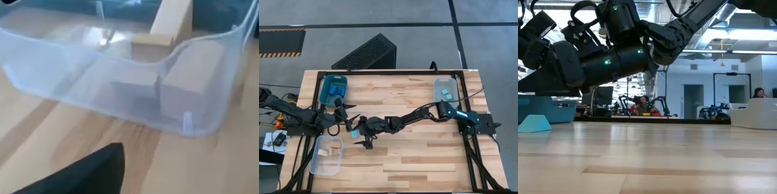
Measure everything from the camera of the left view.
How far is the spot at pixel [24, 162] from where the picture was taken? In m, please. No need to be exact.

0.19 meters

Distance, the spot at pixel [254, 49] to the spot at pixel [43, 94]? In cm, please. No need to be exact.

17 centimeters

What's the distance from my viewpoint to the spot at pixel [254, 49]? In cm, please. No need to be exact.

24 centimeters

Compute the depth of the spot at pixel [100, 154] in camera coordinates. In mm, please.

98 millimeters

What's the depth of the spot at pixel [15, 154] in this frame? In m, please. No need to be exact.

0.19 meters

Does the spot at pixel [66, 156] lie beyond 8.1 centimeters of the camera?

yep

